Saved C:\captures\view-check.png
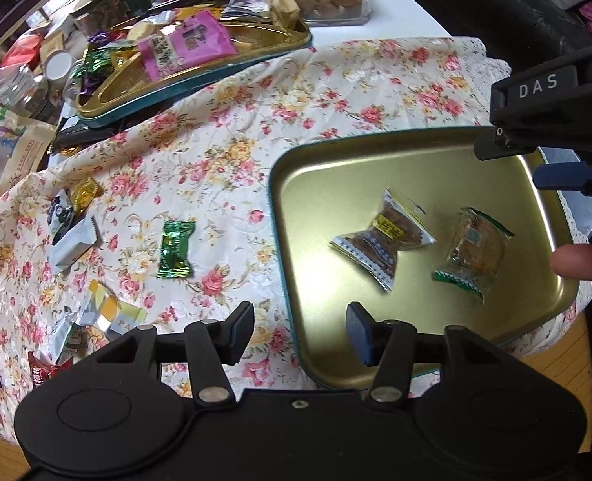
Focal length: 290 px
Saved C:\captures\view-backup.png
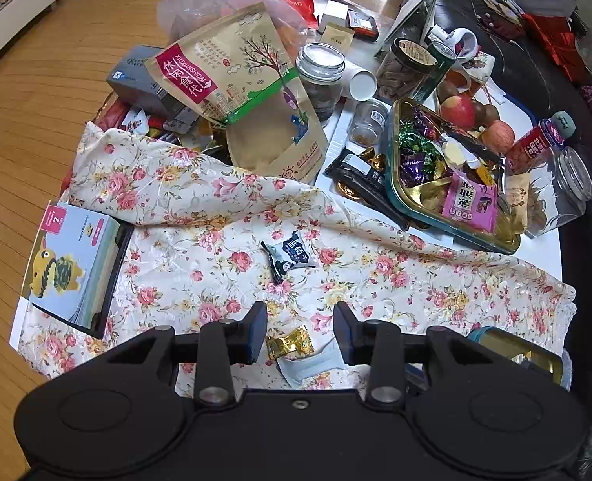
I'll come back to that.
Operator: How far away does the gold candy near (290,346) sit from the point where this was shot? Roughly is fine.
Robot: 329 mm
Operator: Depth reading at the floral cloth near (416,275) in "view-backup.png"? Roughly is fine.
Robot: 398 mm
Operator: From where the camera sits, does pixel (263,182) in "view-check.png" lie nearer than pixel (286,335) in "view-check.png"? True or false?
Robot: false
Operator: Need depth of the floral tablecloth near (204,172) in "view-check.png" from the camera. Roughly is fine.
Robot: 281 mm
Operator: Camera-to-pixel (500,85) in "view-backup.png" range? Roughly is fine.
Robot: 651 mm
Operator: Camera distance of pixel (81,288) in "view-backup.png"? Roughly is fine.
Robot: 261 mm
